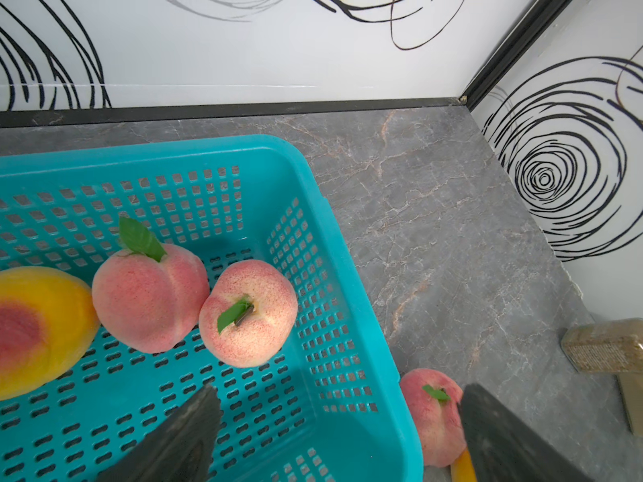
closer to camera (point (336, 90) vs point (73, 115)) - Point (73, 115).
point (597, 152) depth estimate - 40.6 cm.
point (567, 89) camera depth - 42.6 cm.
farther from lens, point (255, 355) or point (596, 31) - Point (596, 31).
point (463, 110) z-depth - 51.3 cm.
